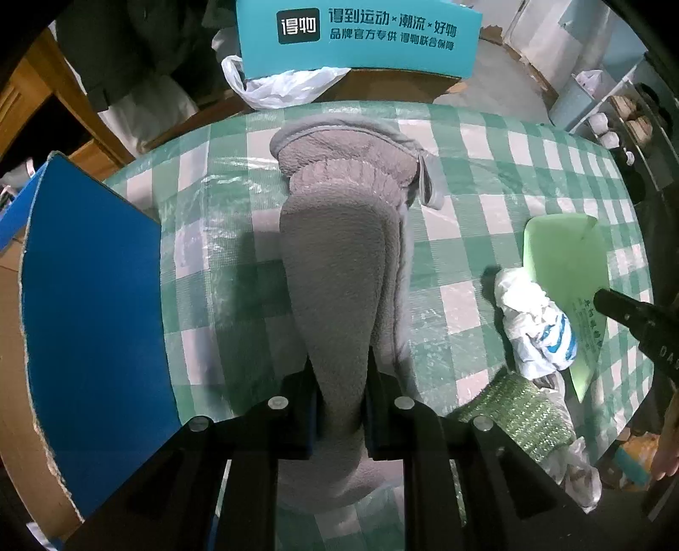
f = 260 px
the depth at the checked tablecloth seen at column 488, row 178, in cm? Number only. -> 18.6
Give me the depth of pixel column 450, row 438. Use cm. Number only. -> 6.5
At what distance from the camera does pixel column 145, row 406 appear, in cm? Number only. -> 10.6
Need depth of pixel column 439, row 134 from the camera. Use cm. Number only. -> 18.0
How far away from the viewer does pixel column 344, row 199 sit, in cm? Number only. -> 10.2
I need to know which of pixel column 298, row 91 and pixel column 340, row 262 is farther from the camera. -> pixel column 298, row 91
